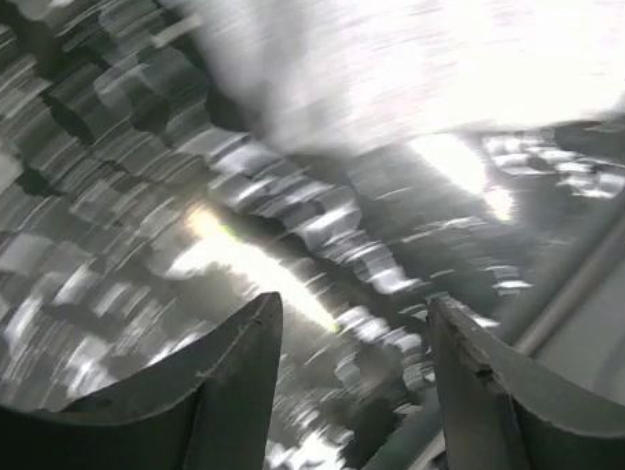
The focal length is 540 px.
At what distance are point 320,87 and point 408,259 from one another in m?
0.115

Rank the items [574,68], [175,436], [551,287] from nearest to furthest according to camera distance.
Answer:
[175,436]
[574,68]
[551,287]

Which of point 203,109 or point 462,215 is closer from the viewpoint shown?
point 203,109

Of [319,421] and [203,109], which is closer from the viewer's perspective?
[203,109]

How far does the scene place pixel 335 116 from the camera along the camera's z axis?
0.303 metres

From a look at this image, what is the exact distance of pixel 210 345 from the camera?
105 millimetres

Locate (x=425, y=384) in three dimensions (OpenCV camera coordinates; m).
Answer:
(0.075, 0.099, 0.350)

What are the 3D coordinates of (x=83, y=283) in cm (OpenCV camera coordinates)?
(-12.7, 2.7, 31.0)

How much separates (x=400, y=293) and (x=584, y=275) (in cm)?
13.0

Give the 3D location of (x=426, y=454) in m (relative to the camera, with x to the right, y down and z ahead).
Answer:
(0.079, 0.152, 0.364)

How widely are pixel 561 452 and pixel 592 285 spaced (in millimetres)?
337

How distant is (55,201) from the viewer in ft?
0.978

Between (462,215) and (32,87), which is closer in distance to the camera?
(32,87)

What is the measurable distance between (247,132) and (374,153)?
2.85 inches

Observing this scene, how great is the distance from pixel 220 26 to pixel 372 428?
262 millimetres

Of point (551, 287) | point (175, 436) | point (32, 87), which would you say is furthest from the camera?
point (551, 287)

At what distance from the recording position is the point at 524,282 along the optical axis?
0.341 metres

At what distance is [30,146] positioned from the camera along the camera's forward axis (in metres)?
0.291

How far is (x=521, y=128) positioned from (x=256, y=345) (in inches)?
10.25

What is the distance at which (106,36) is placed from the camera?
282mm

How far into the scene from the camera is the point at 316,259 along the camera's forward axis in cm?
32.2

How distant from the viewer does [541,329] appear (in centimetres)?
35.2

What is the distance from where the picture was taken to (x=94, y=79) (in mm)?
286
